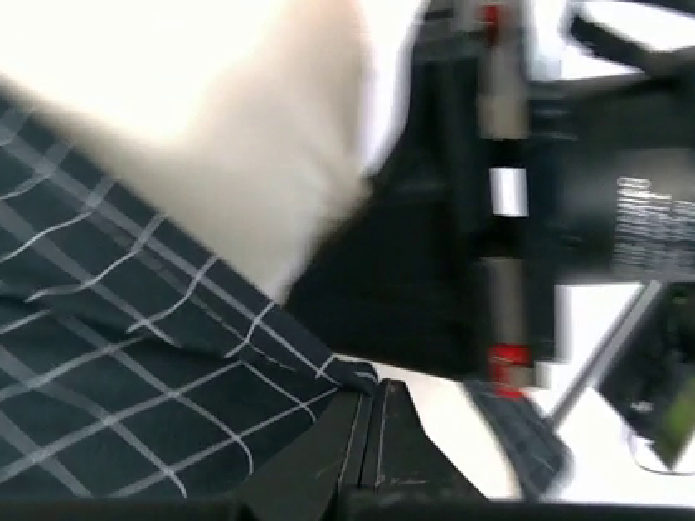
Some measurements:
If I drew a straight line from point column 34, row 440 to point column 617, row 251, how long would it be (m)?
I'd say 0.223 m.
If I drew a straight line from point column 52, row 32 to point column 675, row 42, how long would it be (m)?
I'd say 0.445 m.
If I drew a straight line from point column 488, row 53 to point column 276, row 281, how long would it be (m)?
I'd say 0.224 m.
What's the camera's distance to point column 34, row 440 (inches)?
It's 10.0 in away.
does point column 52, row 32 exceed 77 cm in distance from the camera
no
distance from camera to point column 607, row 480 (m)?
Roughly 0.485 m from the viewpoint.
